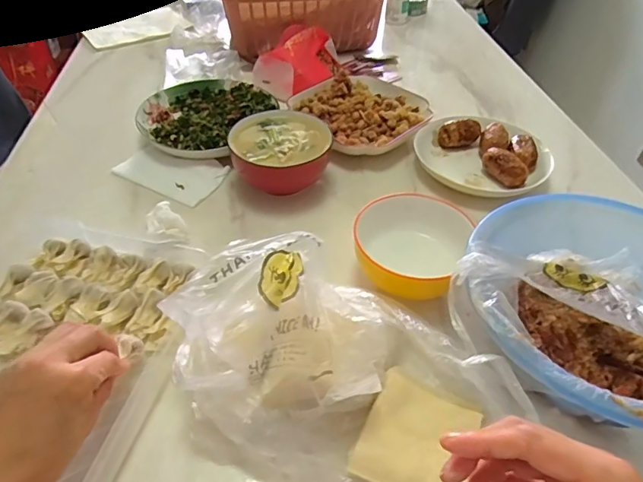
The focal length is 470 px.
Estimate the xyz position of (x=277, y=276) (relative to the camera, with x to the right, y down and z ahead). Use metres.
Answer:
(-0.034, 0.027, 0.366)

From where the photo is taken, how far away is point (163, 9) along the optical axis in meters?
1.00

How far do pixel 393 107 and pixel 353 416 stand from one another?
46.4 centimetres

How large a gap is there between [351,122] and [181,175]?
0.800 ft

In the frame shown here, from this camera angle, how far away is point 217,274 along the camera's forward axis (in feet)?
1.17

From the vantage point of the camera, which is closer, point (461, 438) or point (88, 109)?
point (461, 438)

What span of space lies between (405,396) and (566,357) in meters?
0.15

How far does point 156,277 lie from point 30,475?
21.7 centimetres

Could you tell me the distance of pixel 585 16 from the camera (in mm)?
1780

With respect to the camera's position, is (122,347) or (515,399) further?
(122,347)

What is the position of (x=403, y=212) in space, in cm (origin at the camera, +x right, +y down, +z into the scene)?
(8.9, -3.1, 51.0)

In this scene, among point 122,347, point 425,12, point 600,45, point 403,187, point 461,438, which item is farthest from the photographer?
point 600,45

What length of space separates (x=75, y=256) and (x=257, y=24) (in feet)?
1.73

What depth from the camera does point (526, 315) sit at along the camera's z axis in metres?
0.43

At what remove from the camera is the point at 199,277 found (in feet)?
1.13

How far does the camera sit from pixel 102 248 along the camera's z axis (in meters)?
0.49

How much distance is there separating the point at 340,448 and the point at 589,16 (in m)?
1.98

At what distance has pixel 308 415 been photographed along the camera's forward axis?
36.0cm

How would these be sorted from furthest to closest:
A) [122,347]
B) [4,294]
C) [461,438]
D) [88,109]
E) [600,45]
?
1. [600,45]
2. [88,109]
3. [4,294]
4. [122,347]
5. [461,438]

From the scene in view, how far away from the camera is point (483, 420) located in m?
0.38

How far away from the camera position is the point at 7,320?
0.43m

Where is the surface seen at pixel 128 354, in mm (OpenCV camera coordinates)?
(-163, 96, 400)

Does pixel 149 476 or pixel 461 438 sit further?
pixel 149 476
